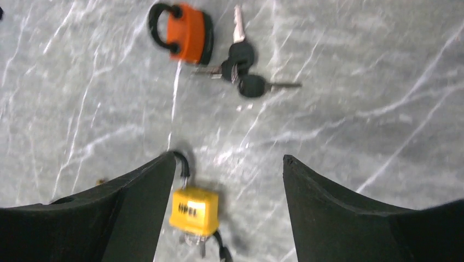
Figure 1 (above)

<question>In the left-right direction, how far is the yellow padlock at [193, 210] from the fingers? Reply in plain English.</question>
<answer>Relative to the jaws, the side-to-side position of the yellow padlock at [193, 210] is 0.035m to the left.</answer>
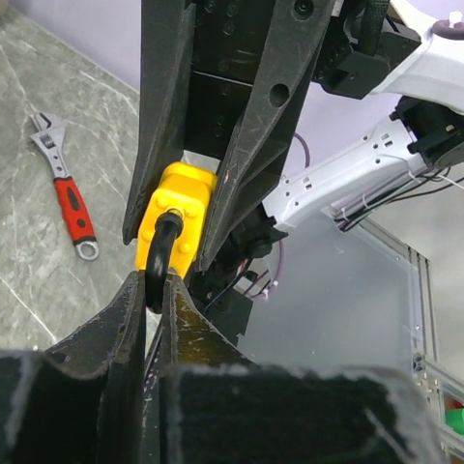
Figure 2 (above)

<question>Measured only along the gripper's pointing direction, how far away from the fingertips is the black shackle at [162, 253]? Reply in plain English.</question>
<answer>The forward distance from the fingertips along the tool axis to the black shackle at [162, 253] is 0.008m.</answer>
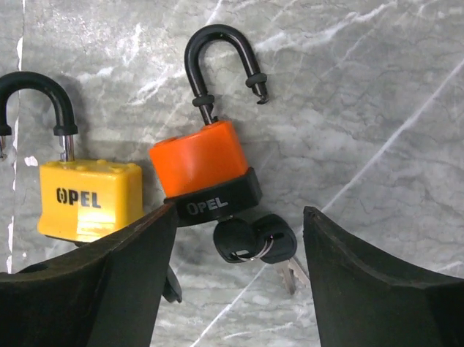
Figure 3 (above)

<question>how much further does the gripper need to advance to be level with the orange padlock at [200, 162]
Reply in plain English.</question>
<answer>The forward offset of the orange padlock at [200, 162] from the gripper's fingertips along the tool axis is 0.017m.</answer>
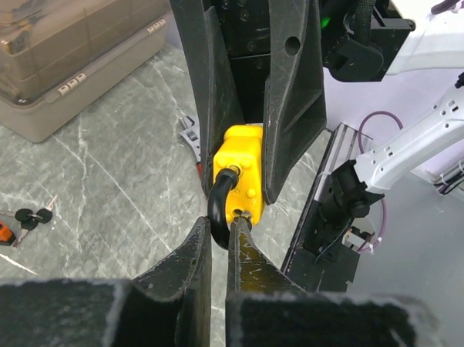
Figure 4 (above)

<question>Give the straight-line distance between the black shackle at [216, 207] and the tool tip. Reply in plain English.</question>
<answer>The black shackle at [216, 207] is located 0.011m from the end effector's fingertips.</answer>
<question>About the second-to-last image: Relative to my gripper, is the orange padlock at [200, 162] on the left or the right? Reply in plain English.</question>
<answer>With respect to the fingers, the orange padlock at [200, 162] is located on the left.</answer>
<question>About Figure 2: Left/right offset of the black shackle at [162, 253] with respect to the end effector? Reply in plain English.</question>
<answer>Compared with the fingertips, the black shackle at [162, 253] sits off to the side by 0.001m to the right.</answer>
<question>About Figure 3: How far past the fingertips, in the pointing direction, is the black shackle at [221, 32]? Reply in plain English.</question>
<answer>Along the tool axis, the black shackle at [221, 32] sits beyond the tool tip by 0.059m.</answer>
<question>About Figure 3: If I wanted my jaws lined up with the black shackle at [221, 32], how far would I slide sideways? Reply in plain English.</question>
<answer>With respect to the gripper tips, the lateral displacement of the black shackle at [221, 32] is 0.007m to the left.</answer>
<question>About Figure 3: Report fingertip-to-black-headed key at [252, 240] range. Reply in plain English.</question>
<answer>The straight-line distance between the gripper tips and the black-headed key at [252, 240] is 0.020m.</answer>
